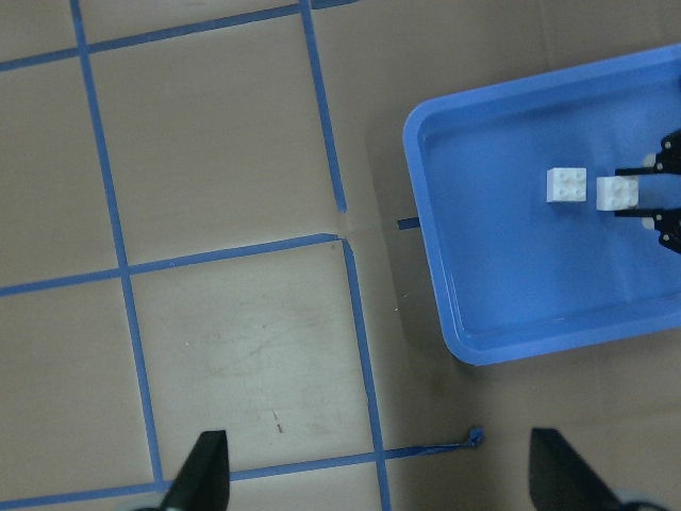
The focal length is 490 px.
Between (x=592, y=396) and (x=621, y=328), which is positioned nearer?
(x=621, y=328)

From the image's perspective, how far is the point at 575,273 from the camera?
20.46 inches

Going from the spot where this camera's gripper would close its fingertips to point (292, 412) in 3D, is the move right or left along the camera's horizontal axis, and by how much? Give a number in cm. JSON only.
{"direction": "left", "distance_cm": 6.8}

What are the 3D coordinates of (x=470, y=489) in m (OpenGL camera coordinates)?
(0.134, -0.250, -0.525)

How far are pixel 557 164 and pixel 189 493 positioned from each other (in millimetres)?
505

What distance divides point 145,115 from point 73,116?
0.077m

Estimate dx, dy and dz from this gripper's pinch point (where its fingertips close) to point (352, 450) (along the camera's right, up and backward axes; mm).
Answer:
(-4, -151, -366)

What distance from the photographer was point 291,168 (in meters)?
0.524

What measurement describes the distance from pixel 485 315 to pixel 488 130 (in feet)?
0.635

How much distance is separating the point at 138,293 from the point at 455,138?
0.374 metres

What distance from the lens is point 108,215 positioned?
0.528 metres

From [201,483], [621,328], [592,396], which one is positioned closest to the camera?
[201,483]

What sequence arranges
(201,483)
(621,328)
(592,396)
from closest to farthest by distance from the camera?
(201,483) < (621,328) < (592,396)

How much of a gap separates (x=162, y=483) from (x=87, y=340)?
0.175 m

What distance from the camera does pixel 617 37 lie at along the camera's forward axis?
1.702 ft

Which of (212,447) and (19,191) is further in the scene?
(19,191)

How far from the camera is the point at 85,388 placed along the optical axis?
20.91 inches

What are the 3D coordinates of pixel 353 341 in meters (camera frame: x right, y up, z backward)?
(0.009, -0.092, -0.524)

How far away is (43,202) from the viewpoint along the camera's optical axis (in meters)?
0.529

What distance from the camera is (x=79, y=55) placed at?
0.525 metres

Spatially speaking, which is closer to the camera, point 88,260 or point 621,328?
point 621,328

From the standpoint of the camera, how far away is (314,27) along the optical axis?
52.1 cm

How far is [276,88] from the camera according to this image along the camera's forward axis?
20.57 inches

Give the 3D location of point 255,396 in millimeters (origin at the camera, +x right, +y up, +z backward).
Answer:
(-95, -152, -528)

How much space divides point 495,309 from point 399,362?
0.381 feet

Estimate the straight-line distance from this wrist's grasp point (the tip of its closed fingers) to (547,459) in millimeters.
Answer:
51

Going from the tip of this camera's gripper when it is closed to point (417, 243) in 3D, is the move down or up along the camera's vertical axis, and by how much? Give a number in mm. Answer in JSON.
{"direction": "up", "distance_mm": 71}
